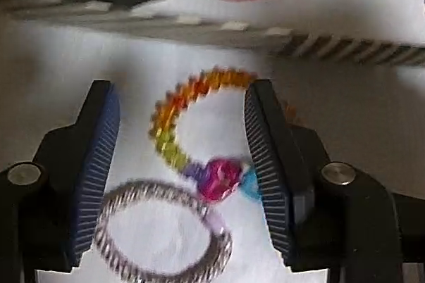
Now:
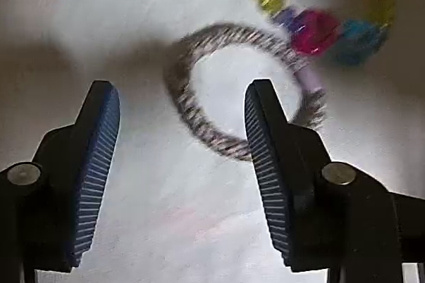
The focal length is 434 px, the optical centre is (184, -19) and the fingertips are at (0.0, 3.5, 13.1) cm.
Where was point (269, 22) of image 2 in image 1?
[176, 175]
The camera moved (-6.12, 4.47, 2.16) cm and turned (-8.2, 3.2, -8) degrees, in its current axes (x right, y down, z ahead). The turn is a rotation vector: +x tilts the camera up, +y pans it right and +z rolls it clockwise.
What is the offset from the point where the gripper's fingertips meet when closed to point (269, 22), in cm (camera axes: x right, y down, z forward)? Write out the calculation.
Same point in image 1: (176, 175)
Lens distortion: noticeable, but triangulation still works here
Corrected for the turn = (176, 175) rotated by (8.2, -3.2, 8) degrees = (131, 101)
Parallax in x = 131 - 269 = -138 px
Pixels from centre = 131 - 184 = -53 px
Depth = (focal length * move right - pixels from centre * move ahead) / parallax = (434 * (-6.12) - (-53) * 2.16) / (-138) = (-2656.08 - (-114.48)) / (-138) = -2541.6 / (-138) = 18.4 cm
Right of the camera = (x - centre x) * depth / focal length = (269 - 184) * 18.4 / 434 = 3.6 cm
Down from the camera = (y - centre y) * depth / focal length = (22 - (-19)) * 18.4 / 434 = 1.7 cm
Offset = (right, down, depth) - fingertips = (3.6, 1.7, 18.4) - (0.0, 3.5, 13.1) = (3.6, -1.8, 5.3) cm
Between the fingers? no
